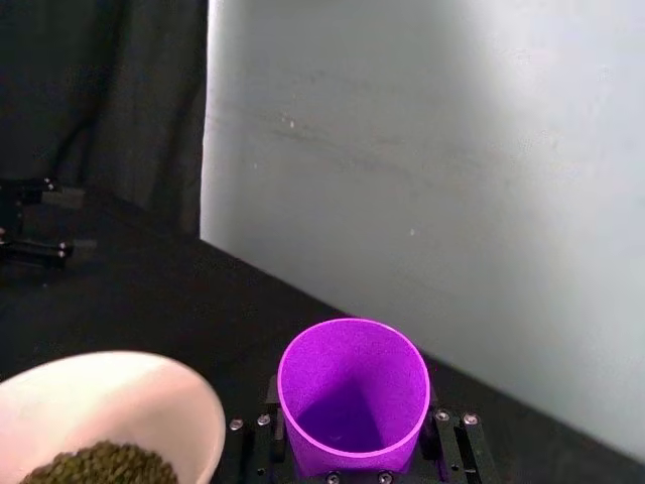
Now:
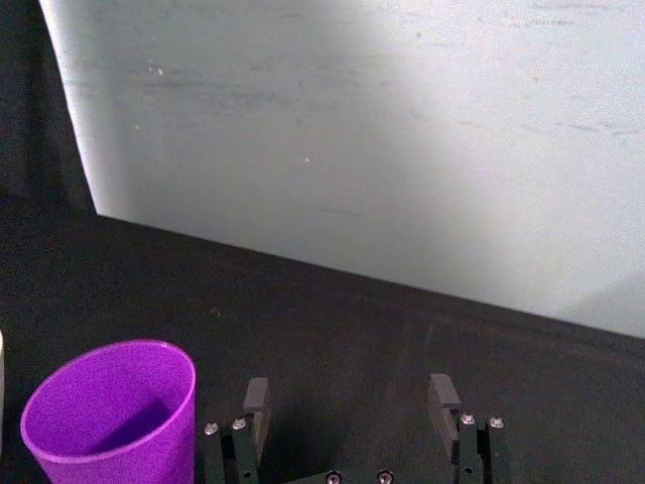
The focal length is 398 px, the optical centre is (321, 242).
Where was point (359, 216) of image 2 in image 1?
[452, 297]
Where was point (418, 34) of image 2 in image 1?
[554, 145]
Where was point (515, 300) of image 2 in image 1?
[603, 423]
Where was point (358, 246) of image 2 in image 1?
[443, 325]
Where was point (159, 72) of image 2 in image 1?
[291, 124]
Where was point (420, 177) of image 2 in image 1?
[525, 276]
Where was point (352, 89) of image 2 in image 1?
[474, 179]
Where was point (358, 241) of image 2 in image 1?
[444, 320]
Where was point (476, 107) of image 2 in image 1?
[600, 223]
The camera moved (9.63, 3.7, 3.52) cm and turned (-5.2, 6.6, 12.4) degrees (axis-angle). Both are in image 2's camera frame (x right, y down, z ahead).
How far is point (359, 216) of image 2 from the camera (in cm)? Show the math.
Same point in image 1: (452, 297)
Lens distortion: small
Corrected for the turn = (452, 297) rotated by (5.2, -6.6, -12.4) degrees = (407, 236)
Parallax in x = 407 - 359 = 48 px
Pixels from centre = 407 - 321 = 86 px
Depth = (focal length * move right - pixels from centre * move ahead) / parallax = (398 * 9.63 - 86 * 3.52) / 48 = (3832.74 - 302.72) / 48 = 3530.02 / 48 = 73.5 cm
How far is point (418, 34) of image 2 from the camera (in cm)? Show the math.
Same point in image 1: (554, 145)
Lens distortion: small
Corrected for the turn = (554, 145) rotated by (5.2, -6.6, -12.4) degrees = (474, 70)
Parallax in x = 474 - 418 = 56 px
Pixels from centre = 474 - 321 = 153 px
Depth = (focal length * move right - pixels from centre * move ahead) / parallax = (398 * 9.63 - 153 * 3.52) / 56 = (3832.74 - 538.56) / 56 = 3294.18 / 56 = 58.8 cm
